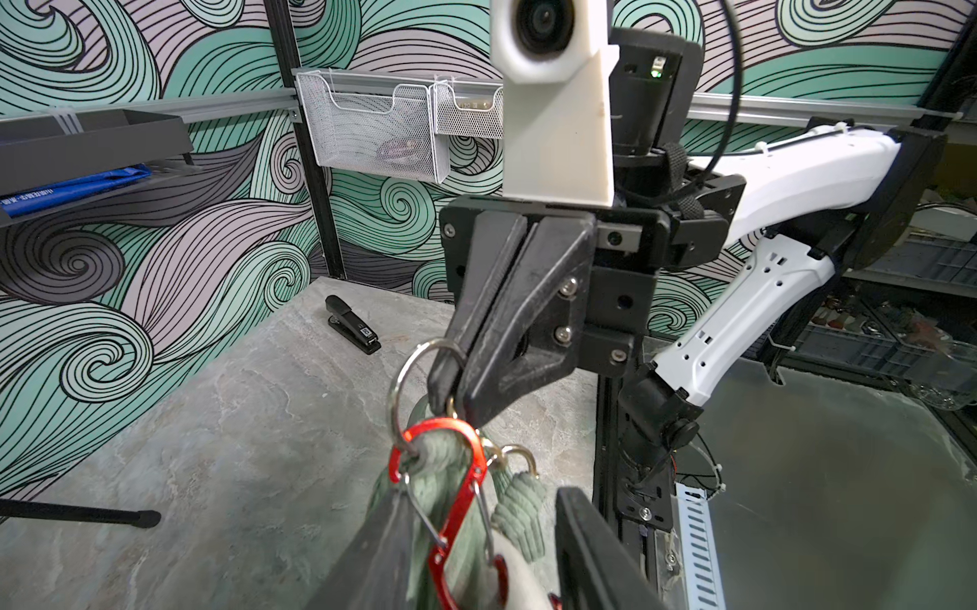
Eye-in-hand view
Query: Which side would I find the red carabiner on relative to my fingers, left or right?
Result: left
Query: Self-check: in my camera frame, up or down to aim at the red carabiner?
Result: up
